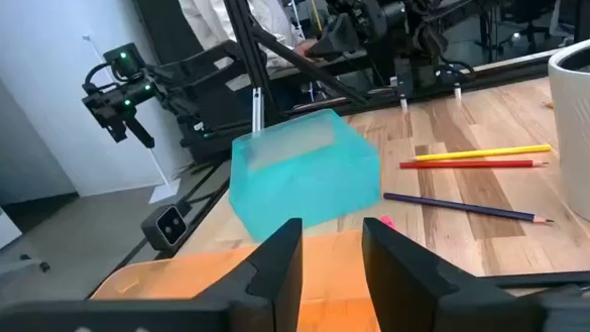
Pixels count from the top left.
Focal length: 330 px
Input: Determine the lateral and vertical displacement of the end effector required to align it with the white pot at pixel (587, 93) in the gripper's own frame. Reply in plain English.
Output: The sideways and vertical offset from the gripper's axis to the white pot is 19.3 cm to the right and 2.9 cm up.
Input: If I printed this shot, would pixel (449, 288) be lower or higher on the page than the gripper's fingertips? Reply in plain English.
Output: In the shot, pixel (449, 288) appears lower than the gripper's fingertips.
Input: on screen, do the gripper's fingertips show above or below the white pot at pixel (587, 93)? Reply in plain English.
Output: In the picture, the gripper's fingertips are below the white pot at pixel (587, 93).
